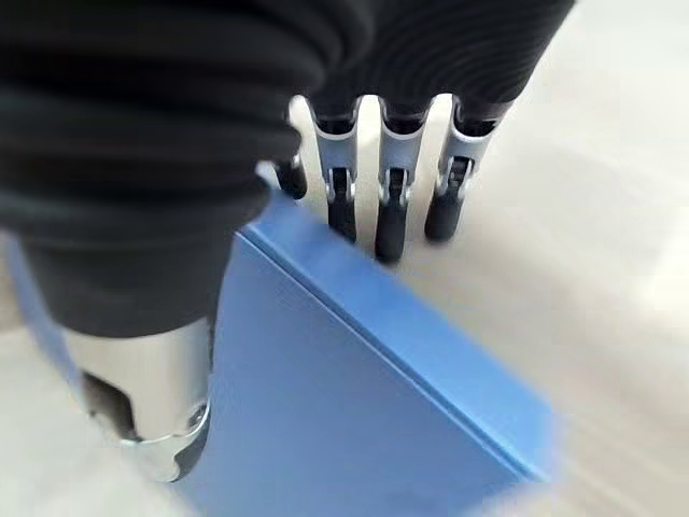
[request] If you measured straight from the spot at pixel (x=340, y=262) to the spot at pixel (x=132, y=393) with a ruler, what would you get?
[reply] 75 millimetres
[request] How far is the spot at pixel (x=340, y=262) from me, looking through this camera?
[reply] 123 millimetres
[request] Is the spot at pixel (x=132, y=393) less than 200 millimetres out from the lens? Answer yes or no.
[reply] yes
[request] Tell me the distance from the camera to the spot at pixel (x=532, y=21).
[reply] 63 millimetres
[request] Please report the distance between the lens and the spot at pixel (x=671, y=233).
[reply] 162 millimetres
[request] Find how much deeper the spot at pixel (x=588, y=487) is than the spot at pixel (x=411, y=445) in this image.
[reply] 45 millimetres
